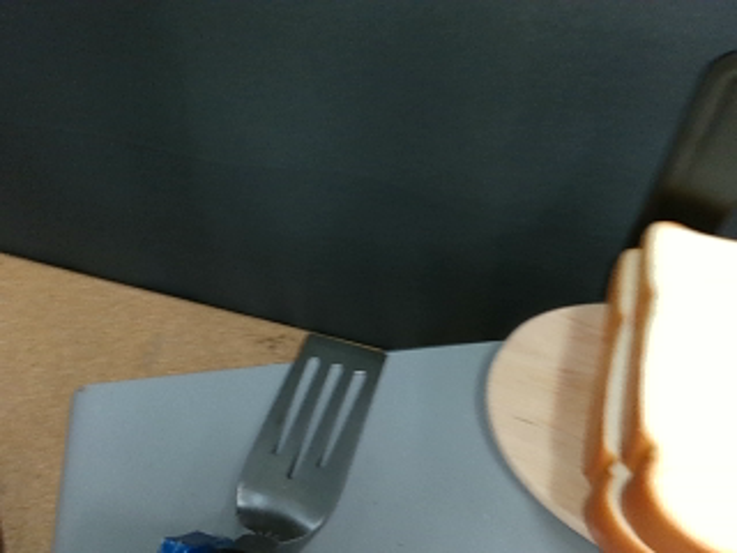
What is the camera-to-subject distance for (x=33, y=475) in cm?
55.1

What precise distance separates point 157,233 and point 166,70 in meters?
0.177

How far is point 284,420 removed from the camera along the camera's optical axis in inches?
12.36

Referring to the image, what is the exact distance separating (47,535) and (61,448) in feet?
0.223

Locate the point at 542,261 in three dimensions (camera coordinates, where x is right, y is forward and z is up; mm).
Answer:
(109, 473, 9)

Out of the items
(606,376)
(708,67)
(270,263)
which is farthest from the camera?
(270,263)

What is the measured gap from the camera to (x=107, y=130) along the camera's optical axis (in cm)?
48.7

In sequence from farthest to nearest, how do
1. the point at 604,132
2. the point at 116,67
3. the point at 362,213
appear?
the point at 362,213 > the point at 116,67 > the point at 604,132

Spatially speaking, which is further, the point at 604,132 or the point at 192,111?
the point at 192,111

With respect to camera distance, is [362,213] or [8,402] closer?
[362,213]

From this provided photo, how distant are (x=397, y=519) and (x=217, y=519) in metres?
0.074

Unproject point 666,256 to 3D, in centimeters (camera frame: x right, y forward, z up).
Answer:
(11.1, 27.5, 0.7)

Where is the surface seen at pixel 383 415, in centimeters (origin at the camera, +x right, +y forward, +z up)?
(0.1, 31.9, -6.4)

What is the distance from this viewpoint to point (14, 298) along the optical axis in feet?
2.101

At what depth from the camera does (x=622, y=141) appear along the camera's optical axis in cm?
37.8

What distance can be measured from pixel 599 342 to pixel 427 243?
0.193 meters

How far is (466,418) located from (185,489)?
0.412 ft

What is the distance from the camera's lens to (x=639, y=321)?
0.879ft

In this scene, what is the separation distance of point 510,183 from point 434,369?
14.6cm

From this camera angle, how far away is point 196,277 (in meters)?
0.610

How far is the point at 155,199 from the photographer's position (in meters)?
0.536

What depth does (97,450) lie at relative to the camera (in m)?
0.310

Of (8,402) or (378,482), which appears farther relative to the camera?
(8,402)
